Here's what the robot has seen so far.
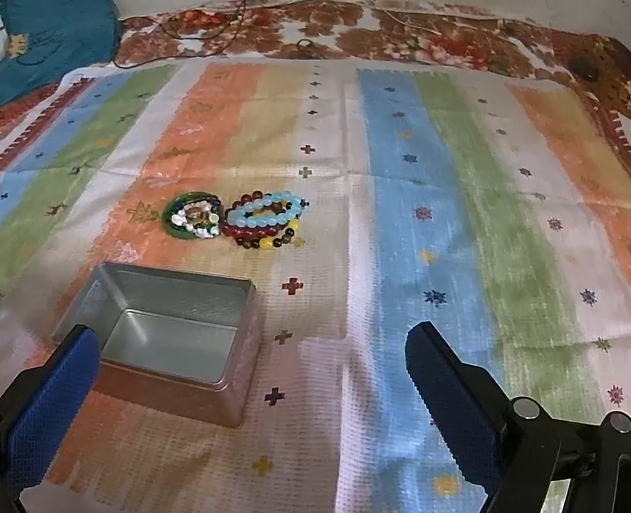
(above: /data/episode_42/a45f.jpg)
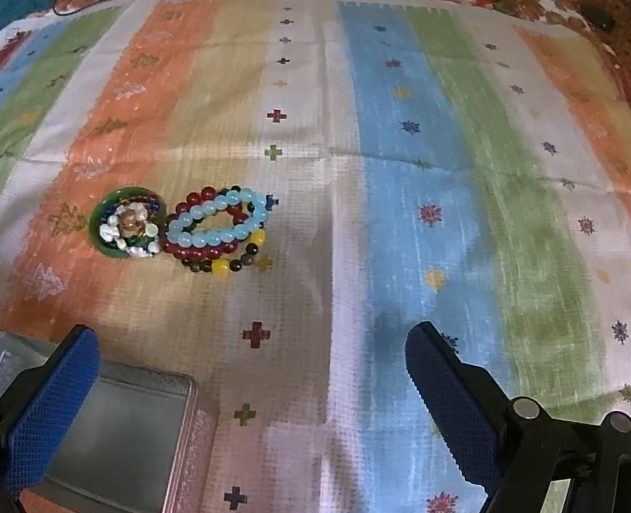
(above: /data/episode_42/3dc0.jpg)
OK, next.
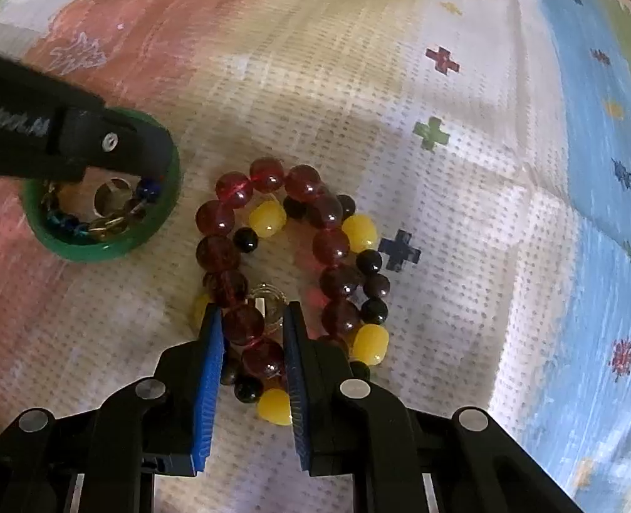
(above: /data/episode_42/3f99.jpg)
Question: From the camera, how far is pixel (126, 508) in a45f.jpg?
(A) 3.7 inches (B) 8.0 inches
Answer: (B) 8.0 inches

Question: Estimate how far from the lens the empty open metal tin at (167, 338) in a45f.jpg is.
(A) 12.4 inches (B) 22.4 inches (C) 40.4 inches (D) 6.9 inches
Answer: (A) 12.4 inches

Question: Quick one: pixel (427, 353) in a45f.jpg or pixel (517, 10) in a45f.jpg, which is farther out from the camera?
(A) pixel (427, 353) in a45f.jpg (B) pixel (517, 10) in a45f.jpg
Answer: (B) pixel (517, 10) in a45f.jpg

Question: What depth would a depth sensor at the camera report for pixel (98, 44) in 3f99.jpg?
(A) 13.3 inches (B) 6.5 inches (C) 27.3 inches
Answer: (B) 6.5 inches

